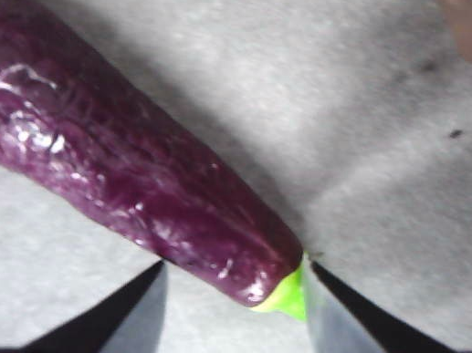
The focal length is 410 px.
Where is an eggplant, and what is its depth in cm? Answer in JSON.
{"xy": [31, 97], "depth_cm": 10.5}
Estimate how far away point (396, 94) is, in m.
0.139
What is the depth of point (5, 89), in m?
0.104
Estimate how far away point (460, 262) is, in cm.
15.8
